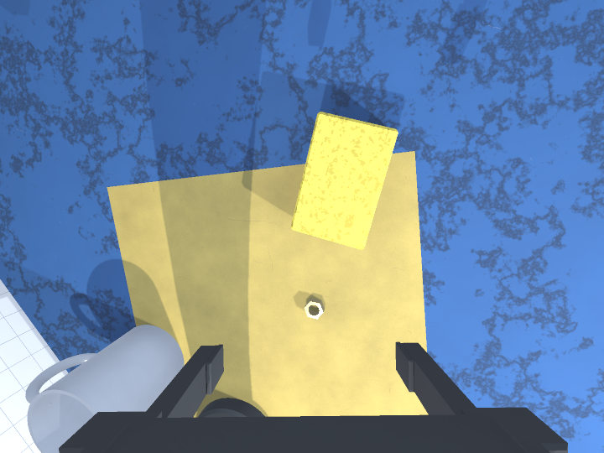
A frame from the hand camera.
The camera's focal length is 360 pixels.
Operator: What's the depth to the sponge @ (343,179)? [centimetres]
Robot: 28.0 centimetres
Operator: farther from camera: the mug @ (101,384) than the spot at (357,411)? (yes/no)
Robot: no
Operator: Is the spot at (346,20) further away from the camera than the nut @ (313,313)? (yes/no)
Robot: no
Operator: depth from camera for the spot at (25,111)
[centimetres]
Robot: 37.2 centimetres
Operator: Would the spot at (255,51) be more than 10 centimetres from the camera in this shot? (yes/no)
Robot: yes
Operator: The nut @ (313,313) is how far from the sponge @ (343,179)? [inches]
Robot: 5.4 inches
